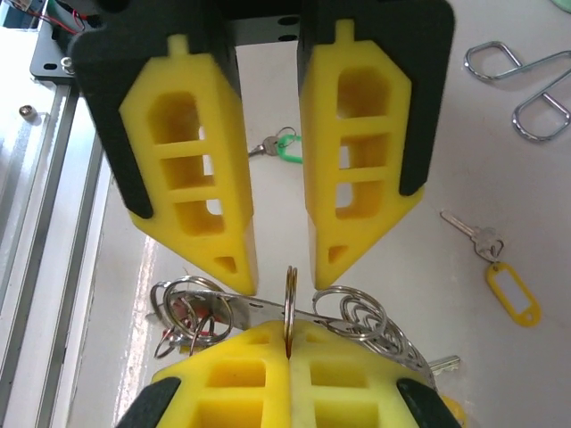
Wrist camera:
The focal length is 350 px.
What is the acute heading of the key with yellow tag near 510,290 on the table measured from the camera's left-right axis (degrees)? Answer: around 60°
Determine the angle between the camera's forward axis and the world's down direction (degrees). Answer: around 17°
